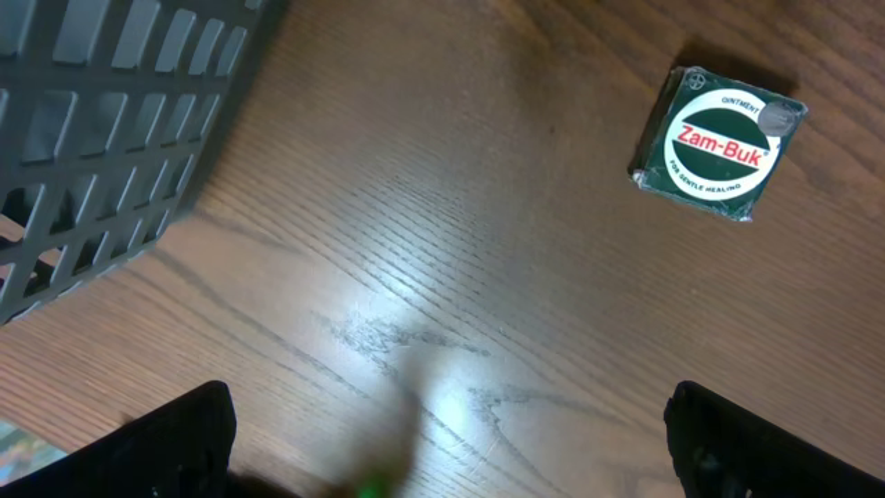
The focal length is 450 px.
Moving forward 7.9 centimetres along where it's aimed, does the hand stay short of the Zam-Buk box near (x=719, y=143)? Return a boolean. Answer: True
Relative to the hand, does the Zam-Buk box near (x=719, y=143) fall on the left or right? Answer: right
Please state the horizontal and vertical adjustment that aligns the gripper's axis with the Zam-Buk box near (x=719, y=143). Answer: 14.0 centimetres right and 2.1 centimetres up
